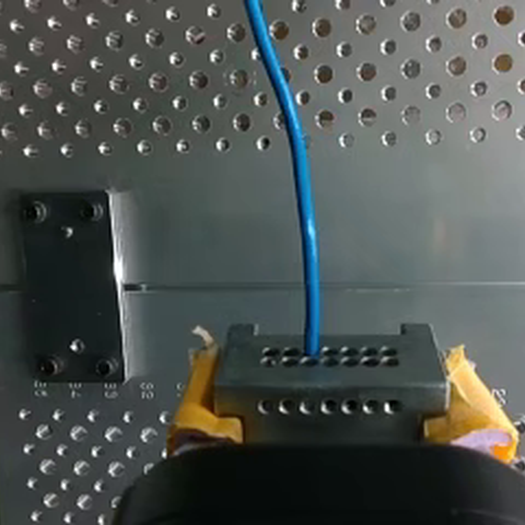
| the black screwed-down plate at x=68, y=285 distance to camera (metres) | 0.340 |
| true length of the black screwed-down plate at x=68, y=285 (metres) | 0.098 |
